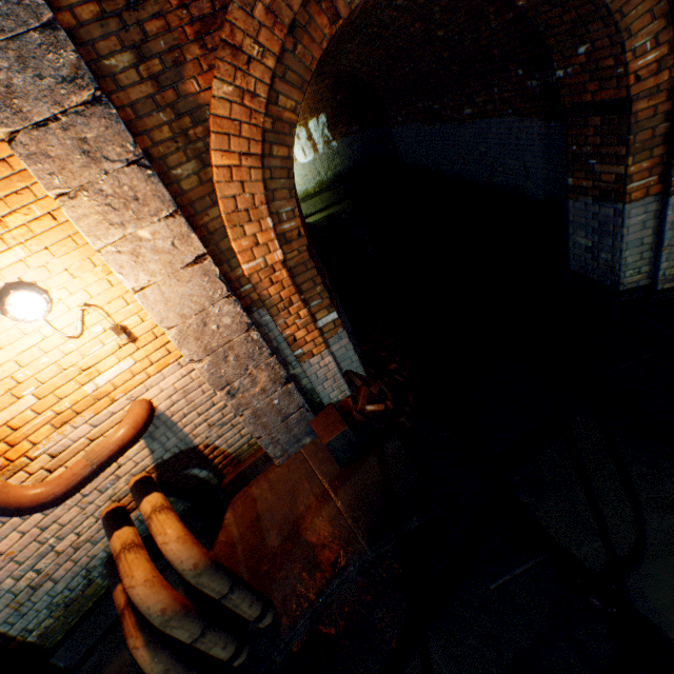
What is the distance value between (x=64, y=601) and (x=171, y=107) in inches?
169

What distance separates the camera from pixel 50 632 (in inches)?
117

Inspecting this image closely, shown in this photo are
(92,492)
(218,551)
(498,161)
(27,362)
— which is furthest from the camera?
(498,161)

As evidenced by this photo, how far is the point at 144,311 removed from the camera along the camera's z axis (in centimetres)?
291

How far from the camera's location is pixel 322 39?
2.66 meters

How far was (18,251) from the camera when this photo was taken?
2391 millimetres

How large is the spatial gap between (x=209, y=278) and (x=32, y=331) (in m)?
1.33

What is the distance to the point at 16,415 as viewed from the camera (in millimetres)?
2594

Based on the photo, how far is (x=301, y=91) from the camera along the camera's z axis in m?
2.78

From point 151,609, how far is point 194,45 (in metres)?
4.01

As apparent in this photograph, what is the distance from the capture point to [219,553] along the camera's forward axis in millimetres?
3494

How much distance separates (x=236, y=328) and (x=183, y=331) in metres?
0.45

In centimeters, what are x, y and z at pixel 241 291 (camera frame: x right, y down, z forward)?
(-92, -44, 325)

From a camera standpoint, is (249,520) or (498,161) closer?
(249,520)

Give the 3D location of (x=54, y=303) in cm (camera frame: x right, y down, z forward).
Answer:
(-216, -25, 258)

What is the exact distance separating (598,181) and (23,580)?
6732 millimetres

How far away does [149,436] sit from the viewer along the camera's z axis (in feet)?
10.6

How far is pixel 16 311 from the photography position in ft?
7.78

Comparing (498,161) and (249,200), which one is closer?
(249,200)

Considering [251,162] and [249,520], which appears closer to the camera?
[251,162]

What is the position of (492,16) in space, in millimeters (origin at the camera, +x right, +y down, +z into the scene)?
(2204, -4550, 4781)

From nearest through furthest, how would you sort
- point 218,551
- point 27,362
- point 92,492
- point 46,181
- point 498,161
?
point 46,181 < point 27,362 < point 92,492 < point 218,551 < point 498,161

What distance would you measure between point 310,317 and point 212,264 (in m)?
1.10
